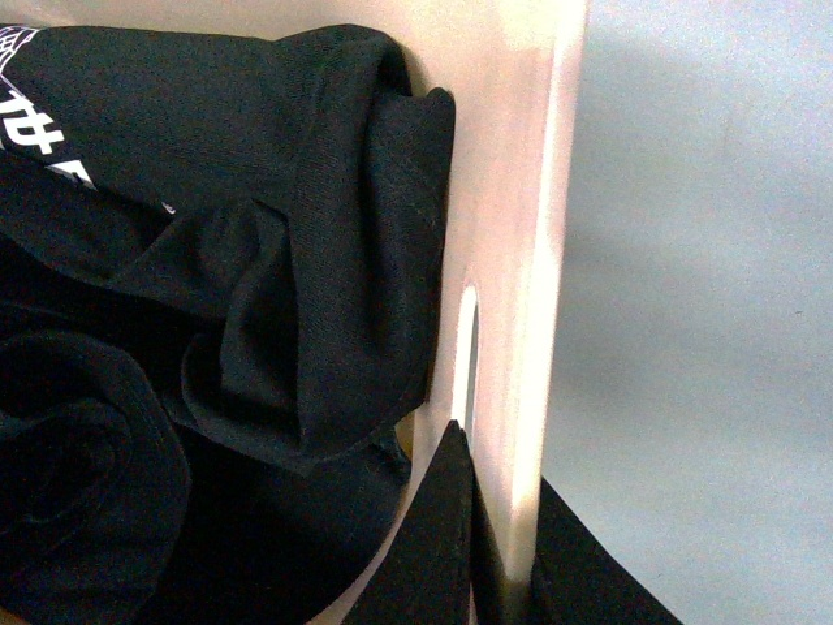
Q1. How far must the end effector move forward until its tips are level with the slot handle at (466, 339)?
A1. 0.020 meters

